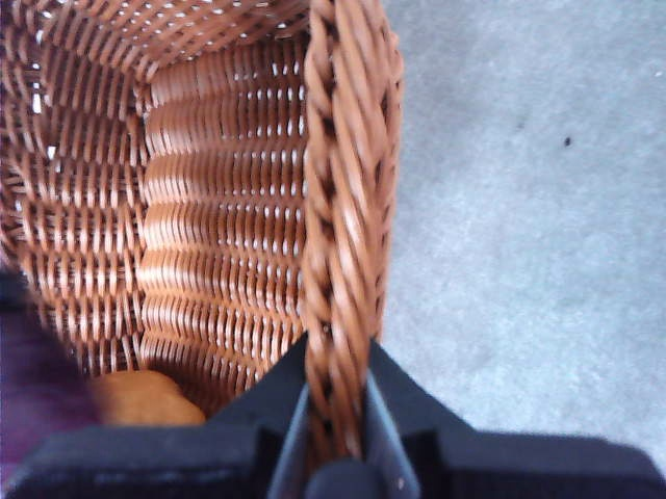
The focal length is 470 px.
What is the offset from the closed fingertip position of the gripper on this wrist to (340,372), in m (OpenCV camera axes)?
(-0.001, -0.004, -0.026)

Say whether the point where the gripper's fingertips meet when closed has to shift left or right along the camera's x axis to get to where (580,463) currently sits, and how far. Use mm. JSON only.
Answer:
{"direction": "right", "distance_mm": 27}

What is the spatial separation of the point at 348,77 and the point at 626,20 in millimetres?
192

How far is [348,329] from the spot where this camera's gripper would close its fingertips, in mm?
29

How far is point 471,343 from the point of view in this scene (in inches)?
9.85

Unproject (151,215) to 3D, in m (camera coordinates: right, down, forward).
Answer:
(-0.099, -0.017, 0.244)

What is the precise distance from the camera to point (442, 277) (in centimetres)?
26.1

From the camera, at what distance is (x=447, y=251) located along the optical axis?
0.852 ft

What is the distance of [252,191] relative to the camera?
0.205 m

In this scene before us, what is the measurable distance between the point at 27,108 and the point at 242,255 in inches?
4.96

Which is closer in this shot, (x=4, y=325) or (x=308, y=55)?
(x=308, y=55)

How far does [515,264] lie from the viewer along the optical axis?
0.239m

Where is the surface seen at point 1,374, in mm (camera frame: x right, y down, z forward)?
(-137, 51, 189)

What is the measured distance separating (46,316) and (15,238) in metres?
0.039

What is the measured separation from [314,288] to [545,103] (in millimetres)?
191

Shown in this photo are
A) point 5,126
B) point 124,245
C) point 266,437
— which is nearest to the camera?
point 266,437

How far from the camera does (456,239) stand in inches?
10.13

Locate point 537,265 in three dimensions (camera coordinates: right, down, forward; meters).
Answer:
(0.097, 0.009, 0.234)

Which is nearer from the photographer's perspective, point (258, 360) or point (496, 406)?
point (258, 360)

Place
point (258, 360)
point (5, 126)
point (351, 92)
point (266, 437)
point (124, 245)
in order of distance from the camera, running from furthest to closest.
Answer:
1. point (124, 245)
2. point (5, 126)
3. point (258, 360)
4. point (351, 92)
5. point (266, 437)

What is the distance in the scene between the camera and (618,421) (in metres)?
0.213

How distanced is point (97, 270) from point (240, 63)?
0.128 metres

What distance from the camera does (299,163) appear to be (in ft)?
0.623

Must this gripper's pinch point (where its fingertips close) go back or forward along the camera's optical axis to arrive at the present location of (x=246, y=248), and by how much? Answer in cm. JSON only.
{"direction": "forward", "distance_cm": 8.0}

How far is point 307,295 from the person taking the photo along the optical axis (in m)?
0.100

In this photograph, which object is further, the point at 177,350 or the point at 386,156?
the point at 177,350

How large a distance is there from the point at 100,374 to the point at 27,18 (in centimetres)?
17.0
